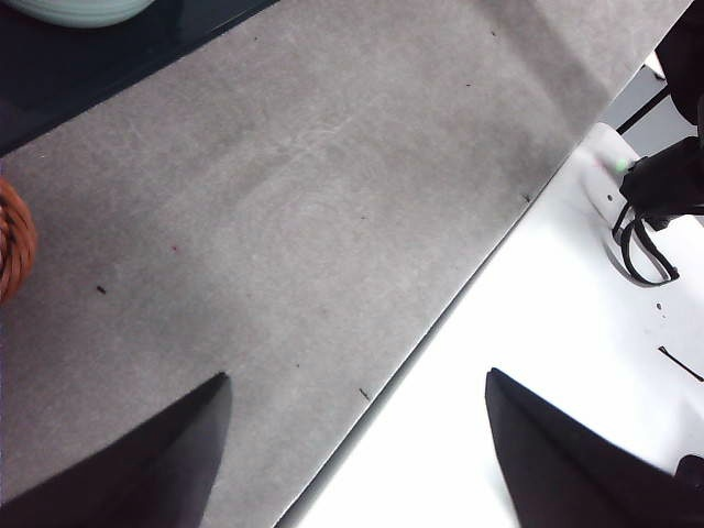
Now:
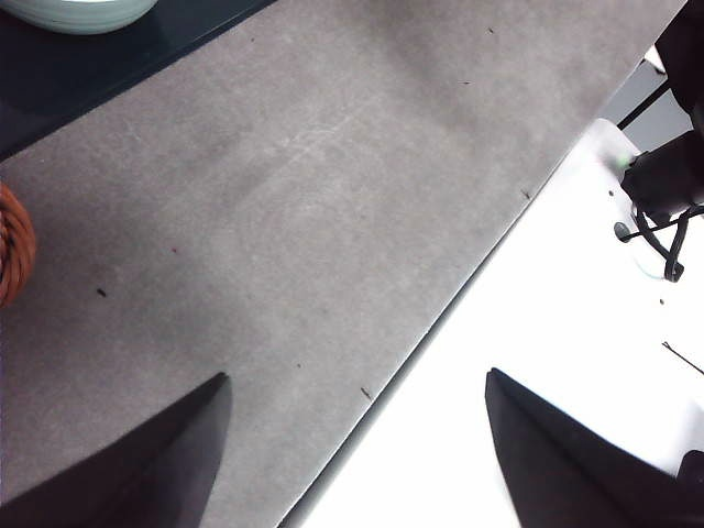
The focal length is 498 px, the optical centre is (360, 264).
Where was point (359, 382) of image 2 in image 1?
[357, 382]
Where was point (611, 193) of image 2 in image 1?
[609, 197]
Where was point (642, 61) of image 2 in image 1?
[643, 66]
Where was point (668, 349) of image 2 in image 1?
[664, 354]
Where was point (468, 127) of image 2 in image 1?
[468, 129]
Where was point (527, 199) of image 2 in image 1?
[527, 202]
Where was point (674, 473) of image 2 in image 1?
[672, 473]
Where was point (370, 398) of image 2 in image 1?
[368, 399]
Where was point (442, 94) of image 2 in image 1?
[444, 95]
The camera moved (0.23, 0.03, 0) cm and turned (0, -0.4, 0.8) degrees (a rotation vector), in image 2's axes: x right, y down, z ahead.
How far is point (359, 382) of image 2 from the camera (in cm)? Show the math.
Match in image 1: (357, 382)
Lens distortion: small
Corrected for the turn = (357, 382) rotated by (0, 0.4, -0.8) degrees = (362, 382)
Shift in x = 362 − 359 = 3 px, too small to triangulate
Depth by eye ≈ 30.4 cm
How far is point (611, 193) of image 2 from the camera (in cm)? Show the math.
Match in image 1: (609, 197)
Lens distortion: small
Corrected for the turn = (609, 197) rotated by (0, 0.4, -0.8) degrees = (612, 193)
Shift in x = 612 − 611 = 1 px, too small to triangulate
Depth by eye ≈ 46.1 cm
